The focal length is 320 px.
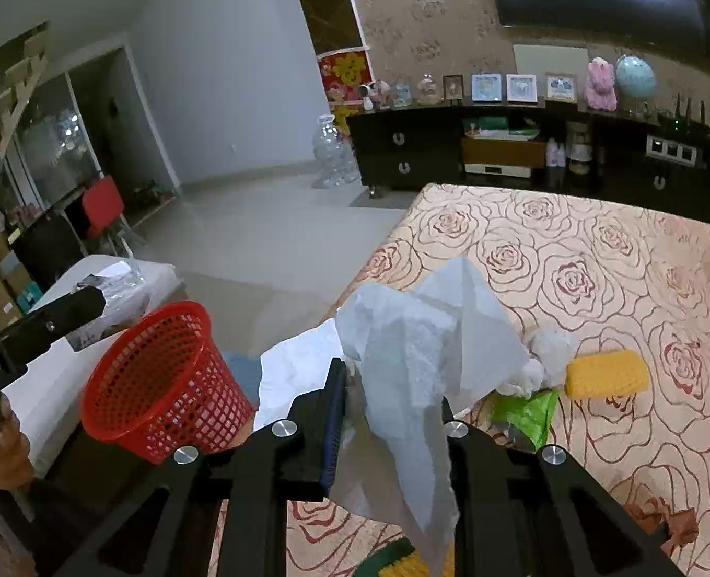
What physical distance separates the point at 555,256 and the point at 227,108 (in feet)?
8.821

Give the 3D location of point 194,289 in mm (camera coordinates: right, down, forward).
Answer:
(-761, 2, 1395)

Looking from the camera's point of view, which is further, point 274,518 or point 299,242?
point 299,242

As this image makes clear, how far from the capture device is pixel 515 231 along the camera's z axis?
0.418 metres

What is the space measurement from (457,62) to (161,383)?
5.739 ft

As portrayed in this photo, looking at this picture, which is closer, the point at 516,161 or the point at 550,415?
the point at 550,415

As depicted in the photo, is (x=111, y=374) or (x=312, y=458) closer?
(x=312, y=458)

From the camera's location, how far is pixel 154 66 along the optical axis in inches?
86.41

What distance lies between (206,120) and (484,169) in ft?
8.034

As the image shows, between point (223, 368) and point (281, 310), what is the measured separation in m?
0.759

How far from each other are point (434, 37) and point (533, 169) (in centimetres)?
86.6

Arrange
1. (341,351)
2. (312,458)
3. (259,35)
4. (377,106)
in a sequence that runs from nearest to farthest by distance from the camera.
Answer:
1. (312,458)
2. (341,351)
3. (377,106)
4. (259,35)

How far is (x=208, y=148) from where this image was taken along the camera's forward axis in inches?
103.58

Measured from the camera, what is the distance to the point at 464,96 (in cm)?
110.0

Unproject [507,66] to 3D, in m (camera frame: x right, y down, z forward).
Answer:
(0.725, -1.088, 1.160)

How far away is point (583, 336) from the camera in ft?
0.846

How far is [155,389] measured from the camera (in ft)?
1.266

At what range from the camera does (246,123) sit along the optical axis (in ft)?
7.345

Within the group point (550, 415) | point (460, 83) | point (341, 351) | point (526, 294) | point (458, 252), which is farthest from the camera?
point (460, 83)

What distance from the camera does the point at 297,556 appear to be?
0.175 m

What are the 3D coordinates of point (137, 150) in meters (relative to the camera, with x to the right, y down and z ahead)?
(-2.861, -1.787, 3.212)

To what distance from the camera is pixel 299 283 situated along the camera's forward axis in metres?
1.192

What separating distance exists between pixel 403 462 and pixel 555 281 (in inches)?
12.99
